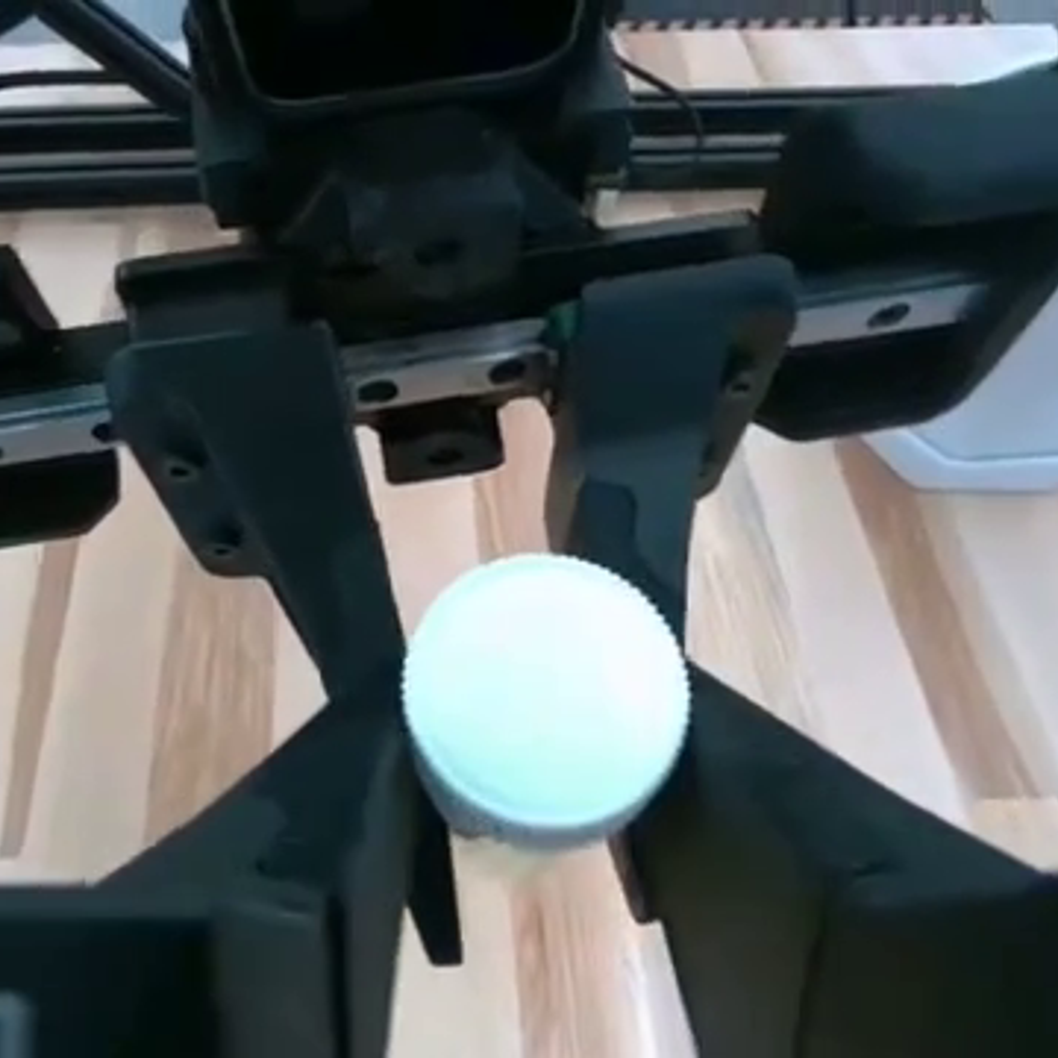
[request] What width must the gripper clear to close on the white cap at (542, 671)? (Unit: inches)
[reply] 1.0 in.
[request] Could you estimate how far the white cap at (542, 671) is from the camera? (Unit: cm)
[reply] 8.6 cm.
